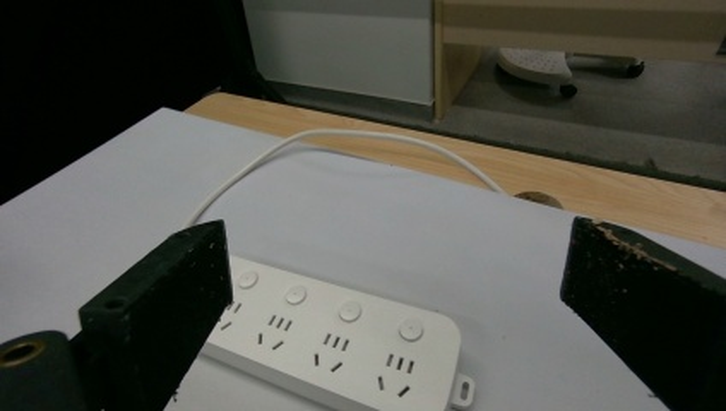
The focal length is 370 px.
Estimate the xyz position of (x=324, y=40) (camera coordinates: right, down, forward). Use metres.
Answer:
(-0.151, -0.657, 1.479)

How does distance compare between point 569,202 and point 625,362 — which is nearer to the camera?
point 625,362

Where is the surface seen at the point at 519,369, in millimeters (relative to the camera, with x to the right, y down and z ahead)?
(100, 105, 236)

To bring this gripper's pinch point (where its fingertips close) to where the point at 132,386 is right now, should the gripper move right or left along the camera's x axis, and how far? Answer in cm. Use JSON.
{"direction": "left", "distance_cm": 4.4}

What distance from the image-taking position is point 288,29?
59.10 inches

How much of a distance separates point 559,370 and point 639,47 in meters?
1.239

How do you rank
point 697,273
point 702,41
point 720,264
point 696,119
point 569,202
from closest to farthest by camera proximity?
point 697,273 → point 720,264 → point 569,202 → point 702,41 → point 696,119

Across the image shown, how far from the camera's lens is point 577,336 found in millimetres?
246

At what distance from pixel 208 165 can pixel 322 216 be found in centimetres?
18.3

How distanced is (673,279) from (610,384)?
204 millimetres

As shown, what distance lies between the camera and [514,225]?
32.2 cm

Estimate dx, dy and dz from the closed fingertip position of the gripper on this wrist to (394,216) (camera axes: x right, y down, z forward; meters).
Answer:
(0.021, 0.004, 0.235)

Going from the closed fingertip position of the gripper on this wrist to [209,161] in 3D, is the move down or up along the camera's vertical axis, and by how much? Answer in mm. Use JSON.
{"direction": "up", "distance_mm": 60}

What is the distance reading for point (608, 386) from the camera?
0.222 meters

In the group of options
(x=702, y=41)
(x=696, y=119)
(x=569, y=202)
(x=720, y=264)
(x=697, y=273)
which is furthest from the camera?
(x=696, y=119)

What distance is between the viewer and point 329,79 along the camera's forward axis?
1598 mm

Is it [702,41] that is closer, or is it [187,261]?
[187,261]

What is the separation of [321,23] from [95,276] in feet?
4.385

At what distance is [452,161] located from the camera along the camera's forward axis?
0.407 metres

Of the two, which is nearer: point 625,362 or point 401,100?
point 625,362

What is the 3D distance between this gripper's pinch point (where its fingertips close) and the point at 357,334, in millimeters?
142

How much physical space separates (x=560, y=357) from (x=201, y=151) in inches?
17.38

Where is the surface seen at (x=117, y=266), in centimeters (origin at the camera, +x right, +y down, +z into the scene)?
(-22.9, 5.7, 34.6)

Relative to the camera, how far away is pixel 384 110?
1.601 m

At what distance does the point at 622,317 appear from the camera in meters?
0.078

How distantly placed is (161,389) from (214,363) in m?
0.226

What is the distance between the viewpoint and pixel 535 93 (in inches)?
65.46
